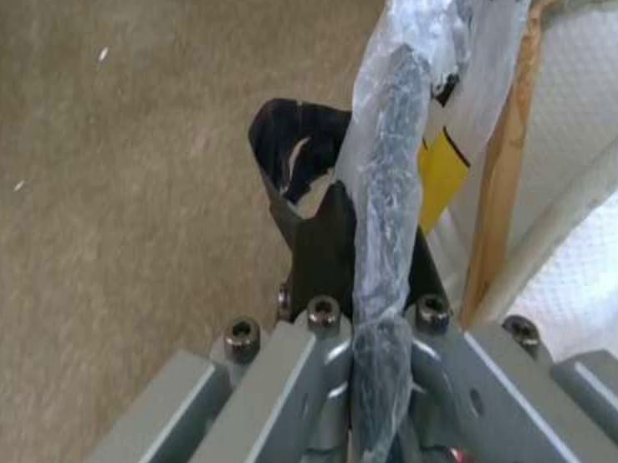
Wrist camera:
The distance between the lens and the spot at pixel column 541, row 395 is 7.1cm.
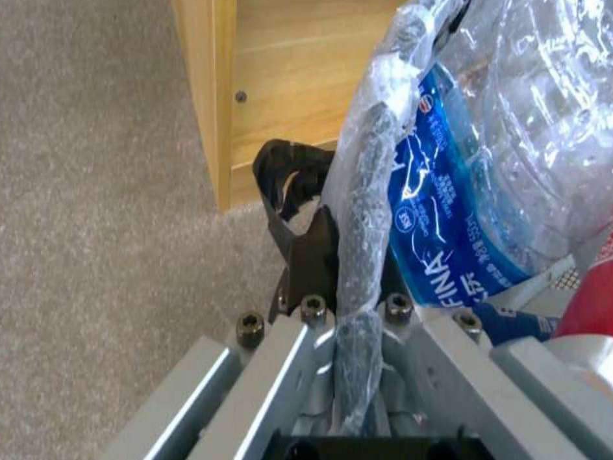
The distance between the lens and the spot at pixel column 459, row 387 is 7.4cm.
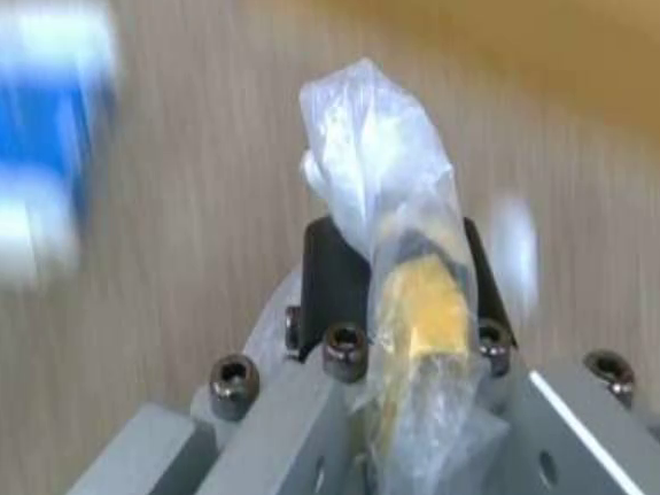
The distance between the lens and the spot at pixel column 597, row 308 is 35.3cm.
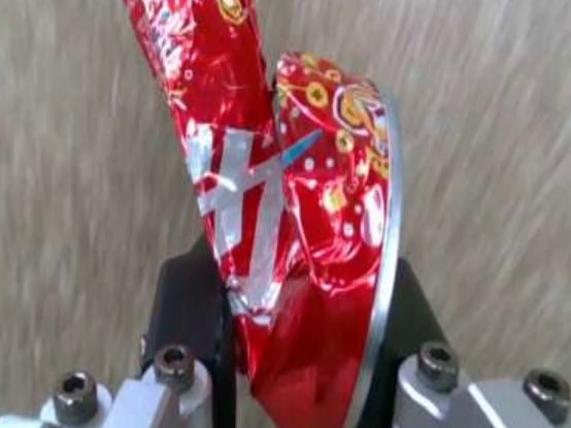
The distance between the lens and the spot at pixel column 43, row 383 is 17.6cm.
